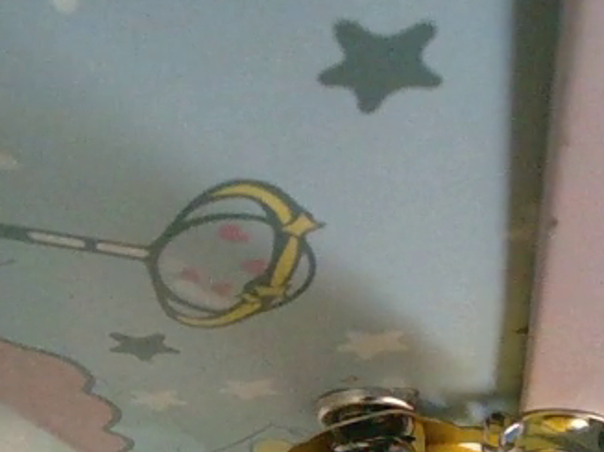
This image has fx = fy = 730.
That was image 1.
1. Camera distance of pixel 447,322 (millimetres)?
Somewhere near 68 mm.
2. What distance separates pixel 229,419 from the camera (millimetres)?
Depth: 87 mm.
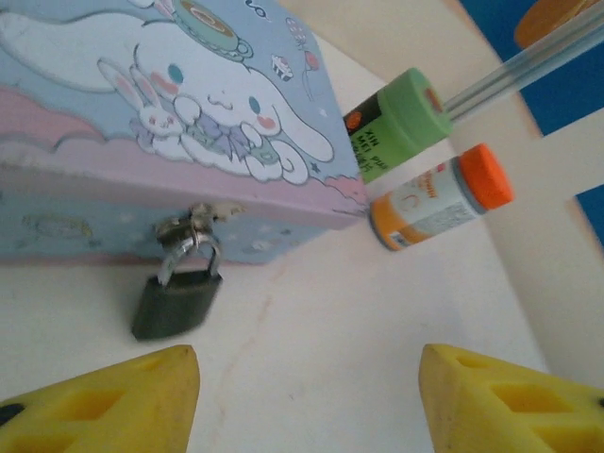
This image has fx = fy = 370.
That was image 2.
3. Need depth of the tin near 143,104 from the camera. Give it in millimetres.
109 mm or so.
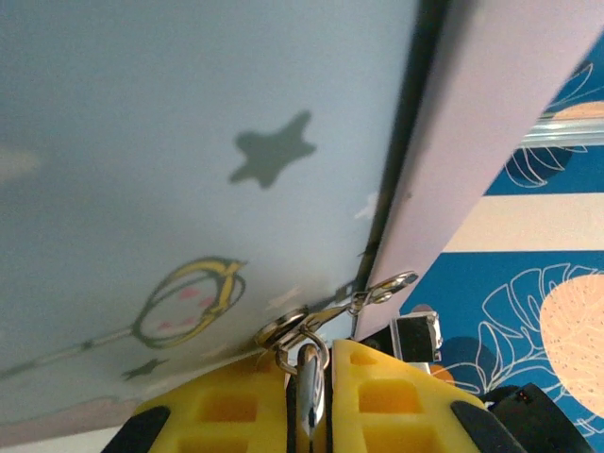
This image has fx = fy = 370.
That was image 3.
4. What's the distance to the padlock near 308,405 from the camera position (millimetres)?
Around 63 mm.
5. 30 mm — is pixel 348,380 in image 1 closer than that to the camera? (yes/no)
No
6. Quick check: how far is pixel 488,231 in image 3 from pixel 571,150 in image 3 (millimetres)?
That's roughly 247 mm.
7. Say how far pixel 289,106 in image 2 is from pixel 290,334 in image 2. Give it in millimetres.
The distance is about 127 mm.
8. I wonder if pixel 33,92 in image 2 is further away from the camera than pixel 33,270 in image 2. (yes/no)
No
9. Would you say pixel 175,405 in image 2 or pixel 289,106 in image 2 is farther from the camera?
My answer is pixel 289,106 in image 2.
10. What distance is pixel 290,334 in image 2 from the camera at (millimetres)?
Approximately 216 mm.
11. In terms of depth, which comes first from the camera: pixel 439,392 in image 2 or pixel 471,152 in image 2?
Looks like pixel 439,392 in image 2.
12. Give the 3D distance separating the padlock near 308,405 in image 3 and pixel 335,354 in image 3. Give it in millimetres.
About 20 mm apart.
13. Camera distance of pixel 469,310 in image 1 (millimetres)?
The camera is 66 mm from pixel 469,310 in image 1.
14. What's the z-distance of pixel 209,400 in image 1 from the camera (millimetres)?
I'd estimate 83 mm.
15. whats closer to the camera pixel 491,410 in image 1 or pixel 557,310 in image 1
Pixel 557,310 in image 1 sits closer.
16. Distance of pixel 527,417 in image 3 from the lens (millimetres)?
I'd estimate 222 mm.
